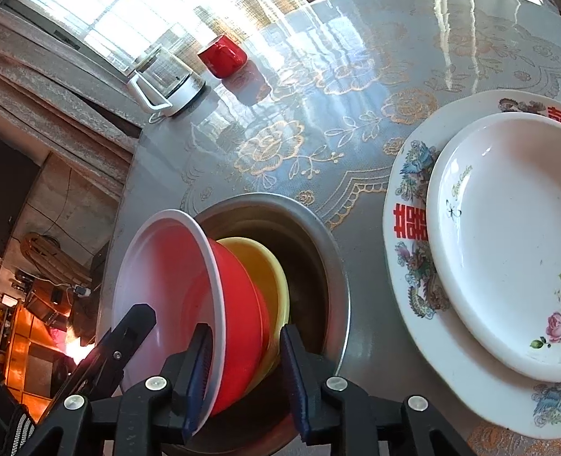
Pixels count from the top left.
Taking the surface at (366,148) as the reference, how far behind it is the surface at (28,241) in depth in inches? Just the number.
39.4
Taking the larger patterned plate at pixel (413,222) as the reference, how far behind it is the surface at (286,195) in depth in inches? Just the number.
4.5
Taking the surface at (138,421) as the reference, how far behind it is the basin at pixel (323,258) in depth in inches? Just the number.
3.1
Taking the surface at (141,48) as the reference, how far behind it is the surface at (66,225) in depth in inches? Just the number.
10.7
Quick one: depth of the surface at (45,331) in inches? Just the number.
67.4
Kindly provide the distance between the larger patterned plate at pixel (413,222) and the basin at pixel (323,258). I need it in inches. Just the number.
2.1
